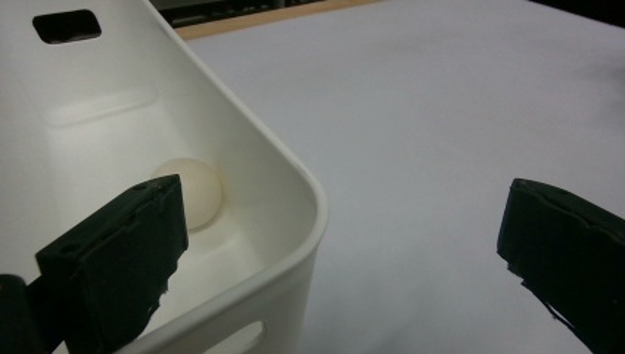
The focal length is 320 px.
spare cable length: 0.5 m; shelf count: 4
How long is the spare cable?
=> The spare cable is 0.5 m long.
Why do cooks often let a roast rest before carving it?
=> Resting helps the meat hold on to its juices when it is cut.
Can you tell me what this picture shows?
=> Two dark gripper fingers are held over a white plastic bin with a pale ball inside, next to a flat white surface.
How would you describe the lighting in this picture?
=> Rather dim and soft.
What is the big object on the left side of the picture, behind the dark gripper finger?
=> It is a white plastic bin with rounded corners and cut-out openings.
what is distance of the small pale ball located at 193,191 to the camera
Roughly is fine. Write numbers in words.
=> Eighteen centimetres.
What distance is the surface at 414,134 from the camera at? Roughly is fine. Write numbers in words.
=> Twenty-seven centimetres.
